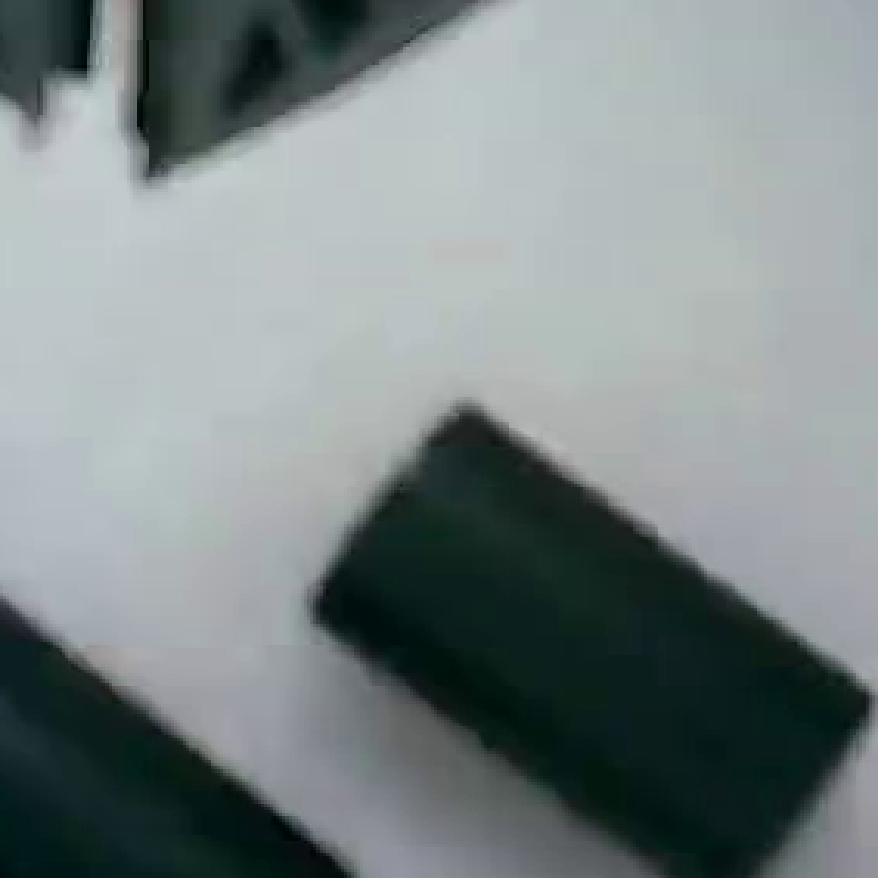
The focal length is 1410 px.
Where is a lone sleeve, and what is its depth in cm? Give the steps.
Pixel: (587, 653)
Edge pixels: (380, 498), (805, 811)
Size in the image = sqrt((805 - 380)**2 + (811 - 498)**2) = 528 px
Physical size ~ 7.1 cm
Depth = focal length * physical size / size in the image = 1410 * 7.1 / 528 = 19.0 cm
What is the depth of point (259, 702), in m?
0.234
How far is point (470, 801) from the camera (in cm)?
23.9
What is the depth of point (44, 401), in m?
0.223
